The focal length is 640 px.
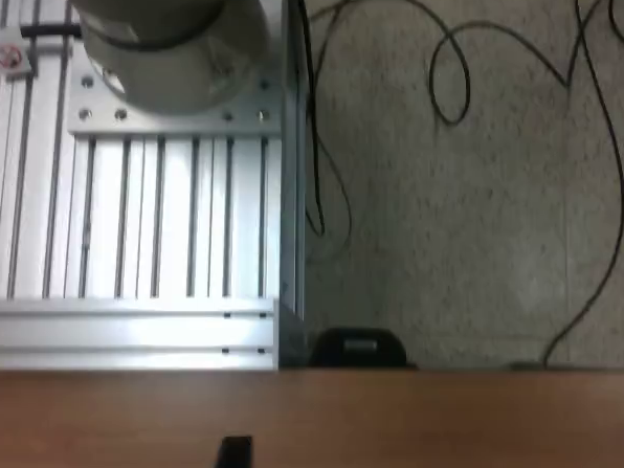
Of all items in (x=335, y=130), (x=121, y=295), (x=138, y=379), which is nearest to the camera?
(x=121, y=295)

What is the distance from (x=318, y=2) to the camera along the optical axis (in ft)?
4.663

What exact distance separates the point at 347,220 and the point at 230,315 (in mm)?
822

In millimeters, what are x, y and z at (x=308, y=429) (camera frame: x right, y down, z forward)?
(-3, 172, 565)

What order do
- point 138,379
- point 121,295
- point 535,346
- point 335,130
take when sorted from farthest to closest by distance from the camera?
point 335,130 > point 535,346 > point 138,379 > point 121,295

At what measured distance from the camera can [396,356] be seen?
0.875 m

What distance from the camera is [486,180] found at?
1345 millimetres

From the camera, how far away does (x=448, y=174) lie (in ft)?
4.423

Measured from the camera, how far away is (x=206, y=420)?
568mm

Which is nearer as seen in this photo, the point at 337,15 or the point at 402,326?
the point at 402,326

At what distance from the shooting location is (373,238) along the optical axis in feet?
4.356

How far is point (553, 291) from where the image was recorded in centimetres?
130.5

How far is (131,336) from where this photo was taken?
1.727 feet

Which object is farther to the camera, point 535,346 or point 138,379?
point 535,346

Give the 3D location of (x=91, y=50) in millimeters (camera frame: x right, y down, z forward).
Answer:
(-174, -144, 506)

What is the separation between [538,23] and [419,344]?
74.4cm

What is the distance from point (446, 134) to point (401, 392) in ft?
2.928

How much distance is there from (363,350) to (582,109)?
0.821 metres

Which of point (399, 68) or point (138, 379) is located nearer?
point (138, 379)

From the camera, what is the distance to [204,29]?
0.458m

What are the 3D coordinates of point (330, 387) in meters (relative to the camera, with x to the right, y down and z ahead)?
(0.016, 0.137, 0.571)

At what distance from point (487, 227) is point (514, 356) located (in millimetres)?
263

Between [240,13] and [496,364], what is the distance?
39.13 inches
